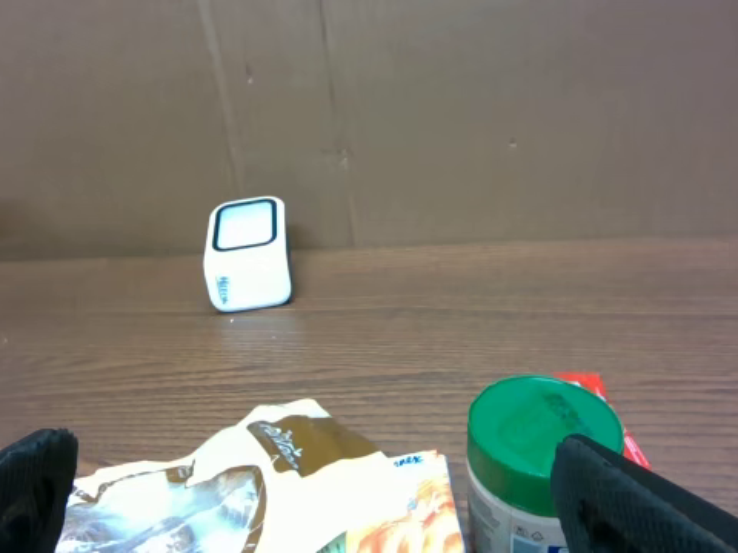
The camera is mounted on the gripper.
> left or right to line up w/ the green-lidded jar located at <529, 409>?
Should be right.
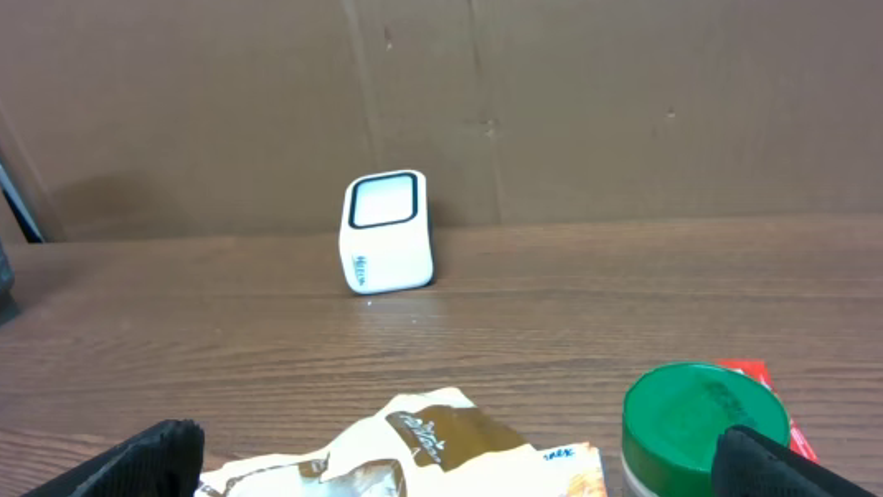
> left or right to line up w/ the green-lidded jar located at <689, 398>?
Should be right.
